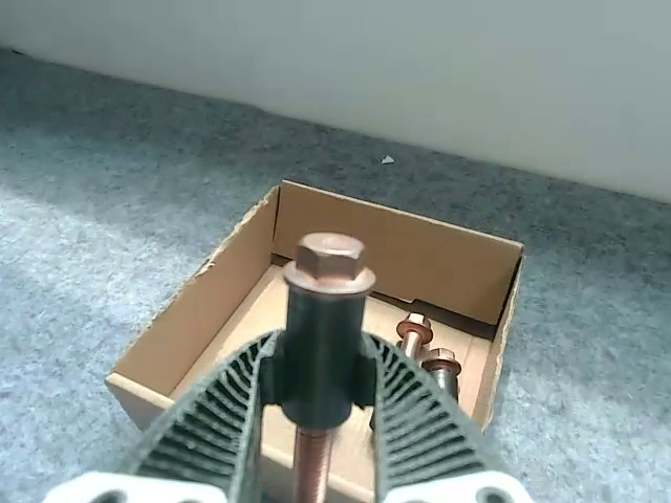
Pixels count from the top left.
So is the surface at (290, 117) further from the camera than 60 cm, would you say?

No.

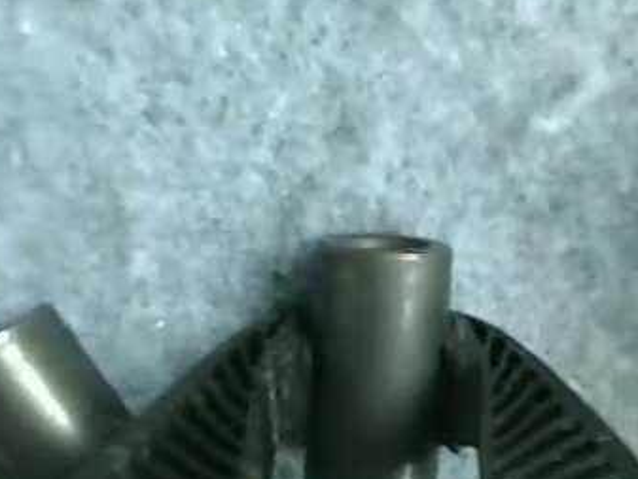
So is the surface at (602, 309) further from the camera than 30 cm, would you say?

No.

